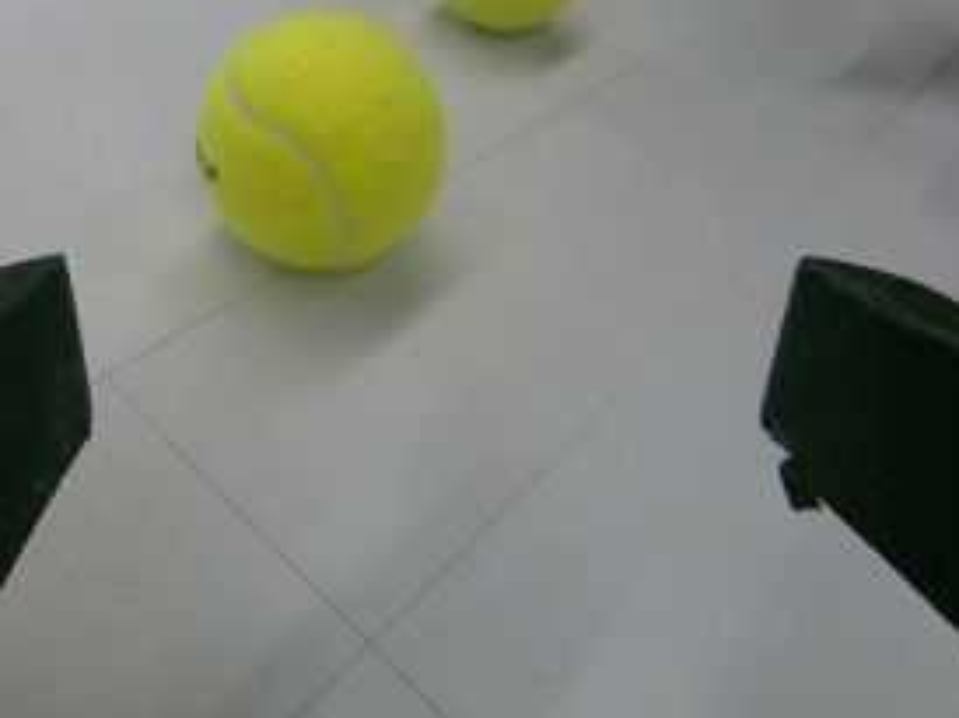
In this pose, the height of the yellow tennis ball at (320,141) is 6 cm.
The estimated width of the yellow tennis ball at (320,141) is 6 cm.
